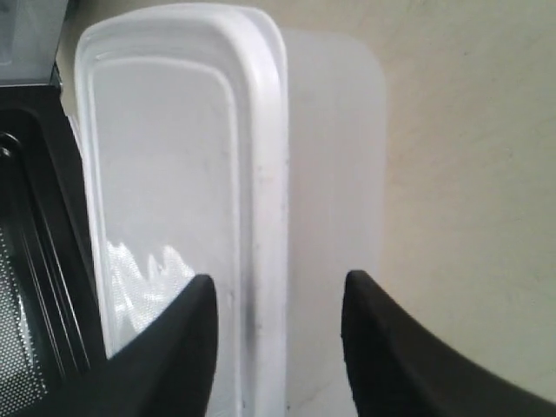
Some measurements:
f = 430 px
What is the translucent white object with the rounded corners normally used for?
It looks like a lidded plastic container, which is normally used for storing things such as food.
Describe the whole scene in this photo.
A translucent white plastic container with a rounded lid sits in the middle of the view, against a plain beige surface. On the left is part of a black object with a raised rim and a speckled or mesh-like area, with something grey above it. Two dark gripper fingers reach in from the bottom edge.
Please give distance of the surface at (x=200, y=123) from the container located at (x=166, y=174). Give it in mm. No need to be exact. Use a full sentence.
A straight line from the surface at (x=200, y=123) to the container located at (x=166, y=174) would be 32 millimeters long.
